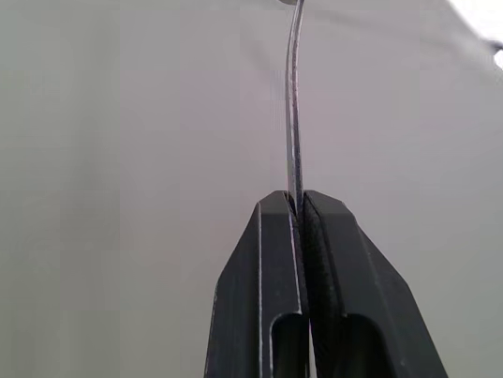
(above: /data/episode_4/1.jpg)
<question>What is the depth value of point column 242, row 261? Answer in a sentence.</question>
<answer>From the viewpoint of this photo, point column 242, row 261 is 2.7in away.</answer>
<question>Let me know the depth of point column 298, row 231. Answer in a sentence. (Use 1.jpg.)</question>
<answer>In camera coordinates, point column 298, row 231 has a depth of 3.0in.</answer>
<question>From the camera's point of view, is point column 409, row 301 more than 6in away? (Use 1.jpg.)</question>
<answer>No</answer>
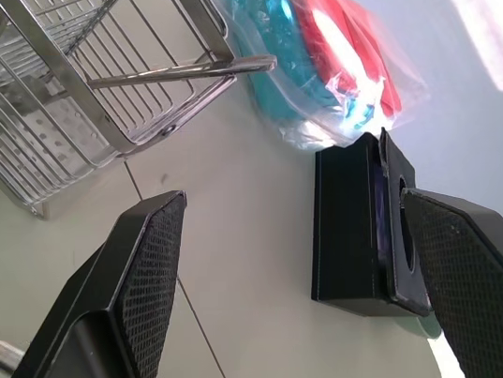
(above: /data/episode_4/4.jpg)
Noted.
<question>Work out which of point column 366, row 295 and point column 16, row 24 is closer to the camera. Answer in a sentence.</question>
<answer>For point column 366, row 295 versus point column 16, row 24, closer to the camera is point column 16, row 24.</answer>
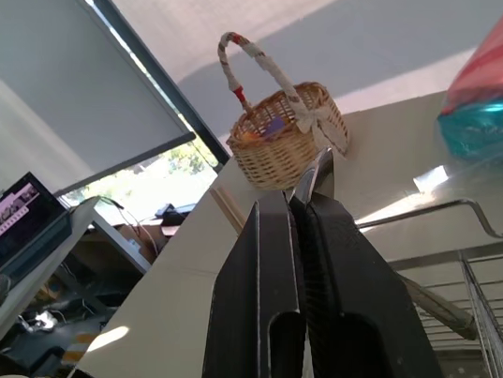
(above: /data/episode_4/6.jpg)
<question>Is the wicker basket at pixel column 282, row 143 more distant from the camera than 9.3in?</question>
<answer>Yes</answer>
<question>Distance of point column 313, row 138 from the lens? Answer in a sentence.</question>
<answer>In this image, the depth of point column 313, row 138 is roughly 23.7in.</answer>
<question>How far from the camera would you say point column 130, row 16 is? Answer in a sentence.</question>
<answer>The distance between the lens and point column 130, row 16 is 40.2in.</answer>
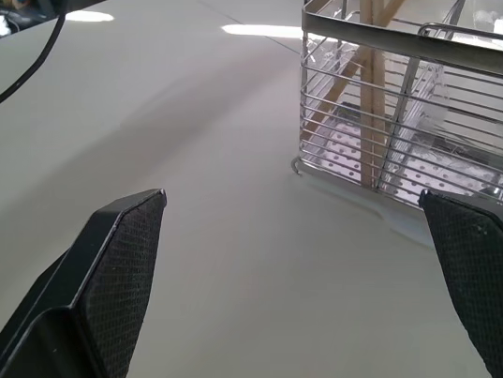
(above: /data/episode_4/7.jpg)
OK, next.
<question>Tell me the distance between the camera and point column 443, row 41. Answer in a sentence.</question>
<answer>The distance between the lens and point column 443, row 41 is 6.7in.</answer>
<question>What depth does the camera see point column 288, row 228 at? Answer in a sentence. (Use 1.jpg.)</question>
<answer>The picture puts point column 288, row 228 at a depth of 2.9in.</answer>
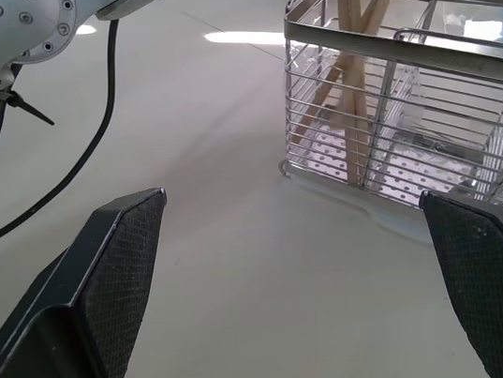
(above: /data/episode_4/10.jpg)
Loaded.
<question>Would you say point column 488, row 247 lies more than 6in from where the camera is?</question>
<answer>No</answer>
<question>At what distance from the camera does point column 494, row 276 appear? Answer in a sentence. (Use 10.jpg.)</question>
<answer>The depth at point column 494, row 276 is 2.9in.</answer>
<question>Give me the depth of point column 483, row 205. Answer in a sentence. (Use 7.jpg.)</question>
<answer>The range from the camera to point column 483, row 205 is 3.2in.</answer>
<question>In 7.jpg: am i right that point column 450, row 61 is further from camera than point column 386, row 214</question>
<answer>No</answer>
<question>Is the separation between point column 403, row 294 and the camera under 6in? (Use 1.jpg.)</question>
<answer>Yes</answer>
